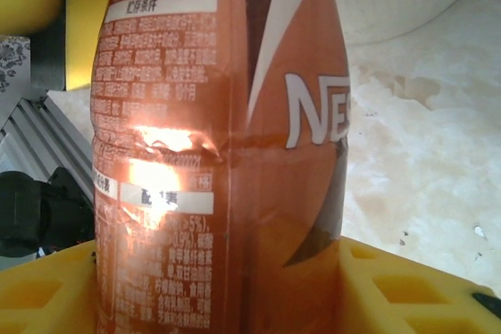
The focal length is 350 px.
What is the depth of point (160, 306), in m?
0.057
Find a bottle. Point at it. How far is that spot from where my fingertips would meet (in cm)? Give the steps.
Where the fingertips would meet: at (217, 256), depth: about 9.3 cm
Bottle: at (220, 105), depth: about 5.5 cm
Ahead = object depth - fingertip depth = 5.5 - 9.3 = -3.8 cm
Right of the fingertips: about 0.0 cm
Down from the fingertips: about -3.8 cm
Distance = sqrt(ahead^2 + right^2 + down^2) = sqrt((-3.8)^2 + 0.0^2 + (-3.8)^2) = 5.4 cm
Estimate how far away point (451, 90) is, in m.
0.308
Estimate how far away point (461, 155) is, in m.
0.290
